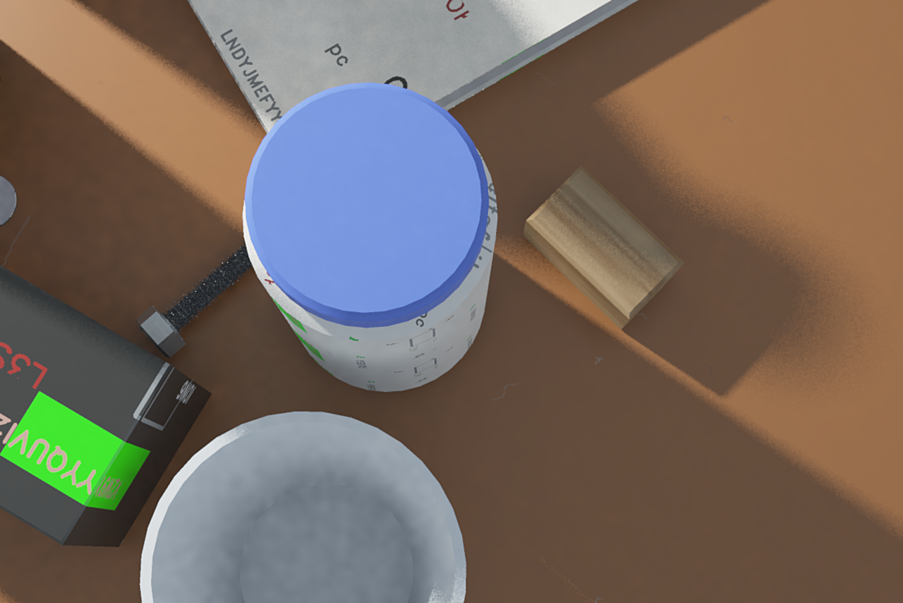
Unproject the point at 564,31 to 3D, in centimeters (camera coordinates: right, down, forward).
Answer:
(4.0, -9.5, 55.8)

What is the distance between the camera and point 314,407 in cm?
54.5

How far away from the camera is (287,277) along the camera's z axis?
1.305 feet

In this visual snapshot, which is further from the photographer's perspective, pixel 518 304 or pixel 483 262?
pixel 518 304

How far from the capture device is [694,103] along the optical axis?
56.3cm

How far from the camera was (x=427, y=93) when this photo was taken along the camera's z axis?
1.781 ft

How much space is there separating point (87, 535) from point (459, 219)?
16.7cm

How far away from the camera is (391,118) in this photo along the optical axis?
1.327ft

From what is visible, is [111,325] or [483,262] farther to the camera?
[111,325]

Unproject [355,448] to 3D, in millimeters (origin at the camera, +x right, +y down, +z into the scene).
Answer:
(-29, 44, 475)

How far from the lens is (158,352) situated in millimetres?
548

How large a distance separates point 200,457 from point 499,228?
0.504 ft

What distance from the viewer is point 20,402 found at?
463mm

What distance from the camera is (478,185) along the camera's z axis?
1.318 ft

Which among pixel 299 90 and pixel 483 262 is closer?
pixel 483 262

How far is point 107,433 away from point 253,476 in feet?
0.175

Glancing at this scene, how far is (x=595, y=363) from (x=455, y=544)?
12.1cm
